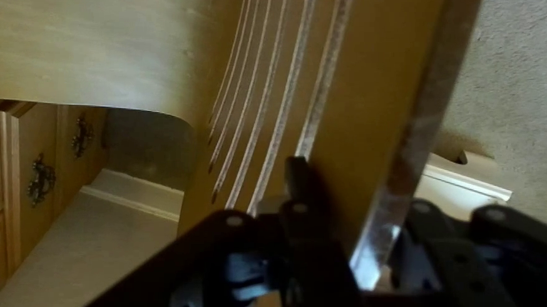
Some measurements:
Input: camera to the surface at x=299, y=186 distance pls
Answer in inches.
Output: About 5.7 in.
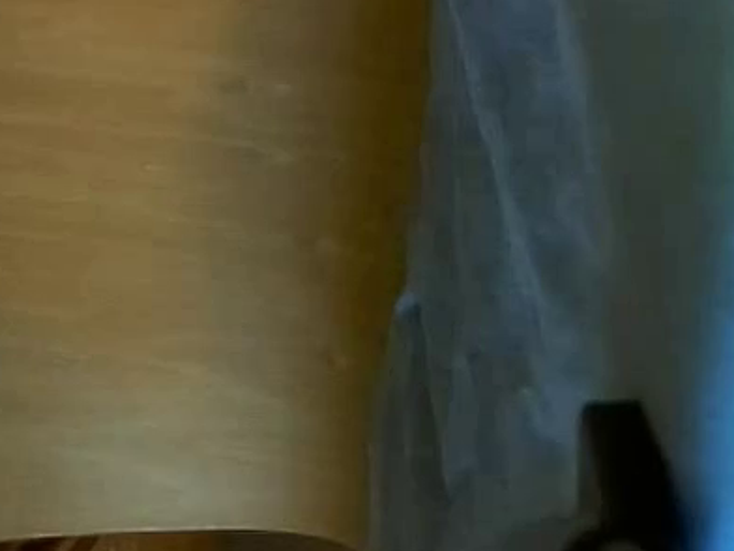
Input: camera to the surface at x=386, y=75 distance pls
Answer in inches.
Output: About 21.3 in.
